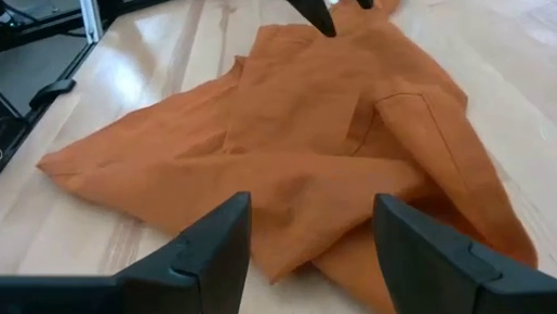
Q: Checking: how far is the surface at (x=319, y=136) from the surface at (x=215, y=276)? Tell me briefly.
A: Best guess: 201 millimetres.
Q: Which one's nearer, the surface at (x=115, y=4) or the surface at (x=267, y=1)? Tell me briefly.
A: That would be the surface at (x=267, y=1).
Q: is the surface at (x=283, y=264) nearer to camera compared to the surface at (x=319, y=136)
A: Yes.
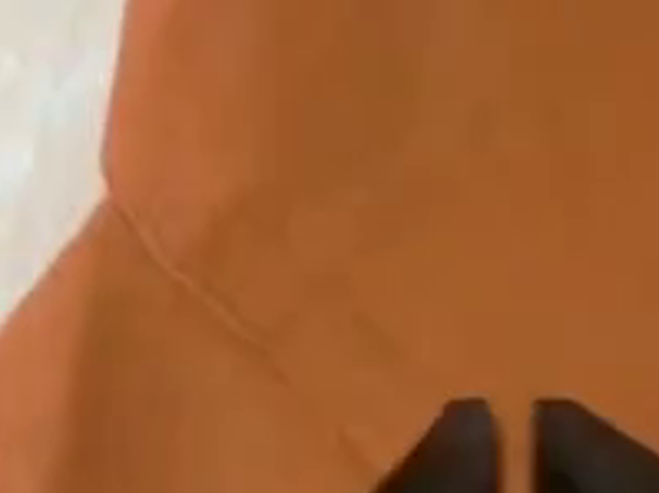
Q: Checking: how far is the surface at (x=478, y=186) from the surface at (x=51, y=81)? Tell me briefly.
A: Best guess: 70 millimetres.
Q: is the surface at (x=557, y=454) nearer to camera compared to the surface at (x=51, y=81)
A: Yes.
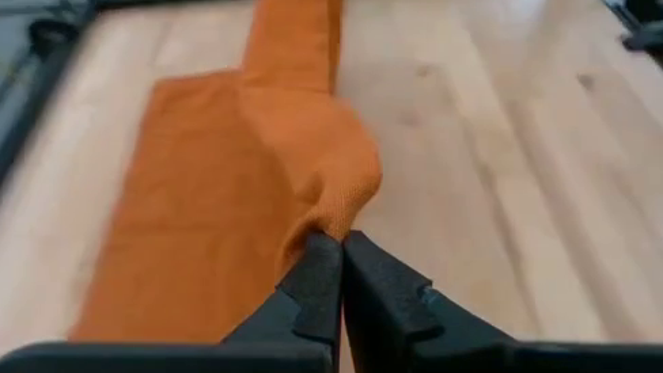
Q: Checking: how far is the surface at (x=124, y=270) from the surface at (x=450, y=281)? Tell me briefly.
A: Best guess: 276 millimetres.
